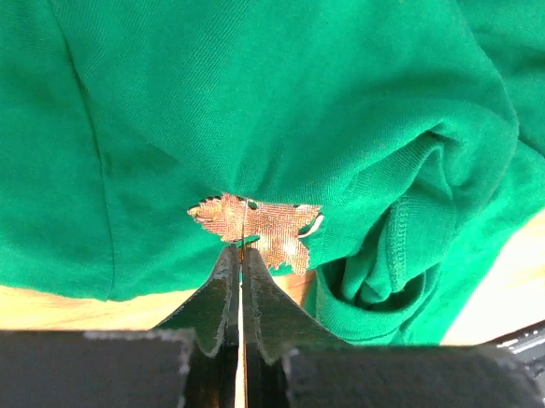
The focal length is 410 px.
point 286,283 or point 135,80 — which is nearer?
point 135,80

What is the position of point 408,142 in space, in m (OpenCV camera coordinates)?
(0.042, -0.019, 0.128)

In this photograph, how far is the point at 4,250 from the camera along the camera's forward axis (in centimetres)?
13.6

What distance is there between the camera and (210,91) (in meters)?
0.109

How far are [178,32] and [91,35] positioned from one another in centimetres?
2.4

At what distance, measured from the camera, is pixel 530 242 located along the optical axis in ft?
0.940

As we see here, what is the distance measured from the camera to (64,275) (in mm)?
151

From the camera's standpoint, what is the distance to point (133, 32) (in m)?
0.103

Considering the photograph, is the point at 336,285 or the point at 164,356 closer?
the point at 164,356

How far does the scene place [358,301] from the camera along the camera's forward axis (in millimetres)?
197

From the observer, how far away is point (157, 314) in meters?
0.194

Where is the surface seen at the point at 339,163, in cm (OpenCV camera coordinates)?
(2.0, -1.2, 12.2)

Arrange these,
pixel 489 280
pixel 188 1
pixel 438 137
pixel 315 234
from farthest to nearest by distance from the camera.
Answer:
1. pixel 489 280
2. pixel 315 234
3. pixel 438 137
4. pixel 188 1

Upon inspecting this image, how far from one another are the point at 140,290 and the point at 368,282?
0.101 m

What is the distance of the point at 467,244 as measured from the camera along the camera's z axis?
0.236 metres

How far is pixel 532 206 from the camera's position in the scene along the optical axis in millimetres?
233

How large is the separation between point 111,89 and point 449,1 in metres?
0.103

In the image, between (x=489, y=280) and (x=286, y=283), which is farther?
(x=489, y=280)

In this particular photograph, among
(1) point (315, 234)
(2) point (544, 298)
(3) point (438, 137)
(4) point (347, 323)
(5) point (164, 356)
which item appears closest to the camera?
(5) point (164, 356)

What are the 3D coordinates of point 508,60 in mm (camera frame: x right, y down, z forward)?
(108, -66, 192)

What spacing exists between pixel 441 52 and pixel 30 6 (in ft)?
0.397

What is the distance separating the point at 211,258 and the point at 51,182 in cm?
7.0
